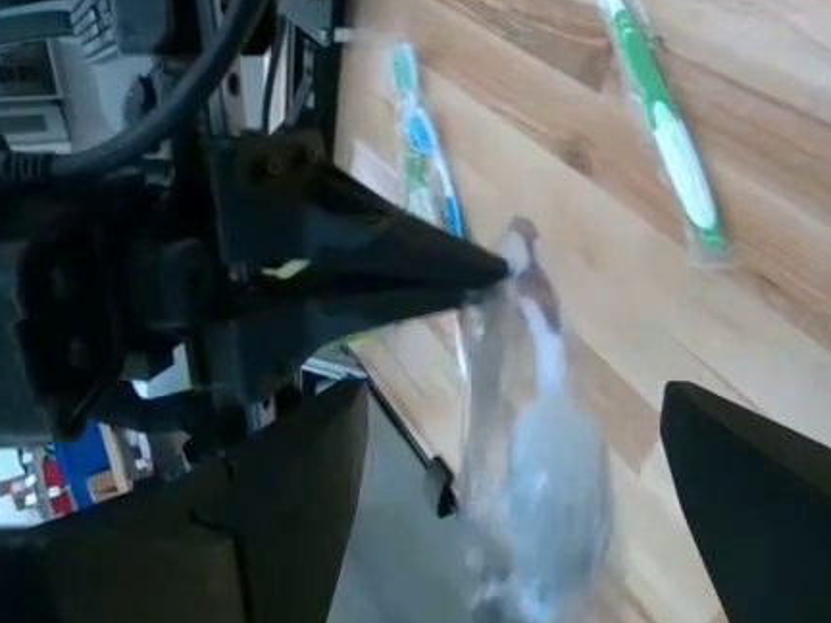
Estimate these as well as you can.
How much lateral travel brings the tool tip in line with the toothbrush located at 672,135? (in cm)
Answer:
Around 8.8 centimetres to the right.
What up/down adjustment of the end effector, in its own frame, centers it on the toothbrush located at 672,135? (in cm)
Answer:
It's 2.6 centimetres up in the gripper's frame.
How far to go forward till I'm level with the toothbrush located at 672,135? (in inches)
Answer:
The toothbrush located at 672,135 is 7.7 inches ahead.
